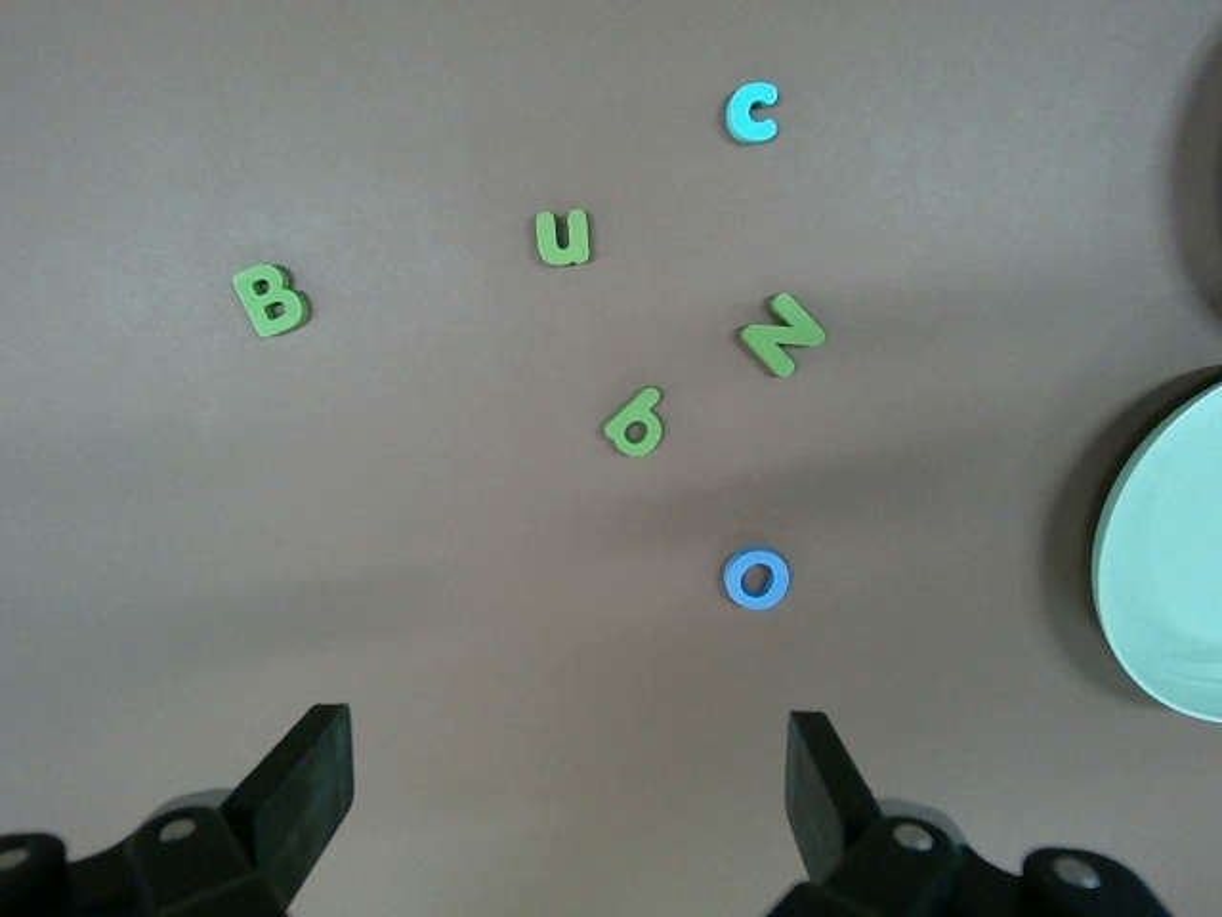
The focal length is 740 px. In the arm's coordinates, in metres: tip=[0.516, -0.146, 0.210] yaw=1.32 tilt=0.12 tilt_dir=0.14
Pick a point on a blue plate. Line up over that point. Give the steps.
Blue plate: pixel (1156, 574)
Spot straight below the gripper: (576, 505)
Offset right in the picture ≈ 0.309 m
Offset up in the picture ≈ -0.047 m
Picture right, in the arm's axes = (cos(yaw), sin(yaw)) = (cos(1.32), sin(1.32)) = (0.248, 0.969)
Picture up, in the arm's axes = (-sin(yaw), cos(yaw)) = (-0.969, 0.248)
Move = offset right × picture right + offset up × picture up = 0.309 × (0.248, 0.969) + (-0.047) × (-0.969, 0.248) = (0.122, 0.288) m
New position = tip + move = (0.516, -0.146) + (0.122, 0.288) = (0.638, 0.142) m
Distance to move = √(0.122² + 0.288²) = 0.313 m
Lined up before the move (within 0.02 m)? 0.313 ≥ 0.02, so no
